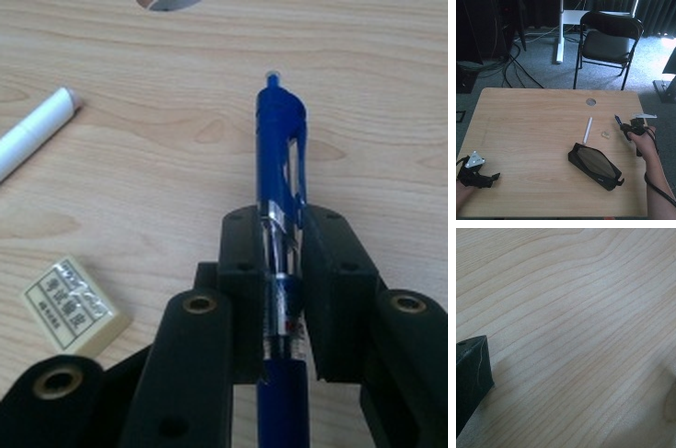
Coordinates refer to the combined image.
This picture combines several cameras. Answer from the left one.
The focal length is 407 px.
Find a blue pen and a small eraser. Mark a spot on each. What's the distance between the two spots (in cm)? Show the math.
Blue pen: pixel (280, 168), depth ≈ 11.0 cm
Small eraser: pixel (75, 306), depth ≈ 13.2 cm
Gap in the image plane ≈ 7.7 cm
Depth gap = 13.2 - 11.0 = 2.2 cm
Straight-line distance = sqrt(gap in the image plane^2 + depth gap^2) = sqrt(7.7^2 + 2.2^2) = 8.0 cm
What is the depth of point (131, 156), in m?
0.179
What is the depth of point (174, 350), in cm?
6.2
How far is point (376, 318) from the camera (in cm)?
7.2
